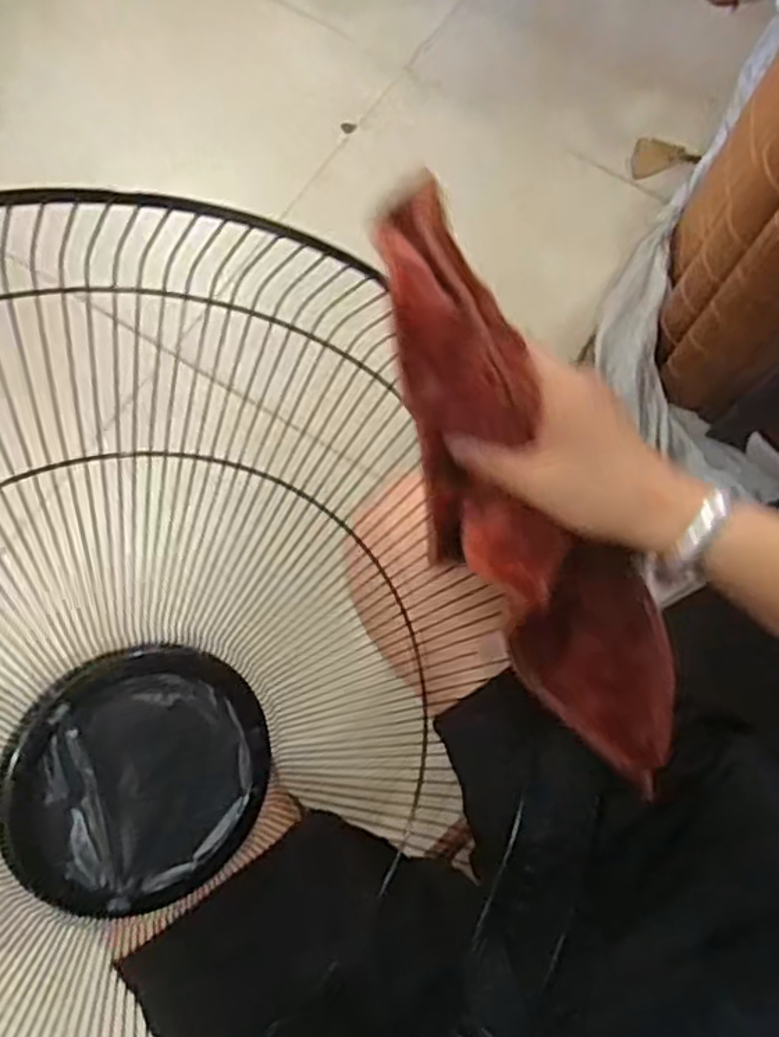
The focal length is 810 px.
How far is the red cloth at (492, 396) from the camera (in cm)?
41.3
